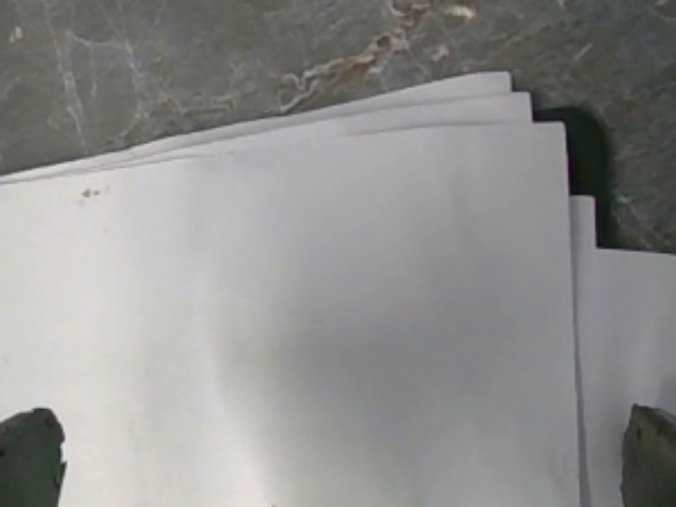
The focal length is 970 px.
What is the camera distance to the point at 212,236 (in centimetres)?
18.5

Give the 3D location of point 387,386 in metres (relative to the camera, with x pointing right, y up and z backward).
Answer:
(0.009, -0.024, -0.170)

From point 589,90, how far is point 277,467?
0.087 metres

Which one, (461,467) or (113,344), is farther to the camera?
(113,344)

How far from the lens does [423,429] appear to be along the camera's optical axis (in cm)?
16.8

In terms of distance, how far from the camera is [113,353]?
0.197 m

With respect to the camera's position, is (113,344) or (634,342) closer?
(634,342)

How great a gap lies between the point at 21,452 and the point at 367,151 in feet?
0.252

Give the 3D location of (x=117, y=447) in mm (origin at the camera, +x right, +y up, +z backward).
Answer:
(-45, -40, -197)

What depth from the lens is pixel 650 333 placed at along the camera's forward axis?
0.150 m

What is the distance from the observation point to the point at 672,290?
0.149 metres

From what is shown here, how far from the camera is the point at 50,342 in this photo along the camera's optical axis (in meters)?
0.204

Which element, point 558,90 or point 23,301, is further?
point 23,301

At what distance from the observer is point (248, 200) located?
0.182 metres

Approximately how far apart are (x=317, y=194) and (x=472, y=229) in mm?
30

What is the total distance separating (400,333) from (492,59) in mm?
48

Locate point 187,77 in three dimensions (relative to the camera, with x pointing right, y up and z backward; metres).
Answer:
(-0.028, 0.033, -0.187)

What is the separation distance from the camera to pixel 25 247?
20.6cm

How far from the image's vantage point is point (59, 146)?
0.201 meters

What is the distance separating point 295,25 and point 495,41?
0.123ft

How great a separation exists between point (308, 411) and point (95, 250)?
5.7 centimetres
